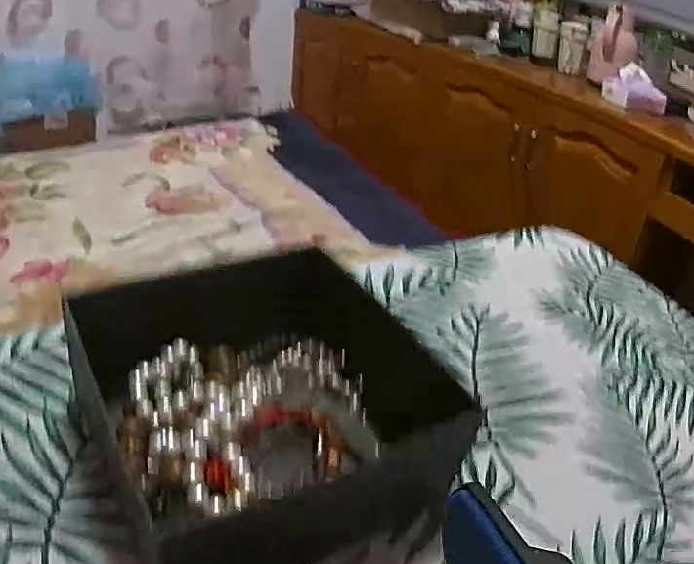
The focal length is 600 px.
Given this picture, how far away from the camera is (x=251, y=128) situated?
1451 mm

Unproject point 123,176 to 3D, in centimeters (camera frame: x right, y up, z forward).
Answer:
(-44.8, 22.2, 115.7)

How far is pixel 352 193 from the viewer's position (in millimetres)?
1198

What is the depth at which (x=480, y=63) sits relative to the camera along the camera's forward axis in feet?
5.086

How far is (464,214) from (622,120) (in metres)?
0.598

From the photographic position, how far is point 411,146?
1858 millimetres

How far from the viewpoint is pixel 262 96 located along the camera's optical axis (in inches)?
89.71

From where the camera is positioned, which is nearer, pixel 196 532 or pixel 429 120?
pixel 196 532

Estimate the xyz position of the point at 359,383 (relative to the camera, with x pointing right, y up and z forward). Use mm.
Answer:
(6, -47, 277)

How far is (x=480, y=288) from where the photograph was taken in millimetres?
393

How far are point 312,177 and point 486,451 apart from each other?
1.033m

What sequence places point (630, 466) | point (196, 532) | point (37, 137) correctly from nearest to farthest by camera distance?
1. point (196, 532)
2. point (630, 466)
3. point (37, 137)

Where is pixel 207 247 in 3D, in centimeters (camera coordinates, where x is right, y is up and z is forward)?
(-22.2, 5.6, 94.5)

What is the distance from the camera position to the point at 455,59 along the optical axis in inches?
63.64

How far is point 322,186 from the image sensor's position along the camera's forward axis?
48.22 inches

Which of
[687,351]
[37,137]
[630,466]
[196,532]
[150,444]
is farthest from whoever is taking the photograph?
[37,137]

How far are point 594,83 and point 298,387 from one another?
1.603m

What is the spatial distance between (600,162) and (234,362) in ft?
4.190

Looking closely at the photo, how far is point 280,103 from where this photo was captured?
2333mm

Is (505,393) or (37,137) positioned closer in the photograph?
(505,393)

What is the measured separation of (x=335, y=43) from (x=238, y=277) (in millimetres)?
1958

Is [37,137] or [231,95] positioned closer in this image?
[37,137]

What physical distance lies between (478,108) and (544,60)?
34.7 cm
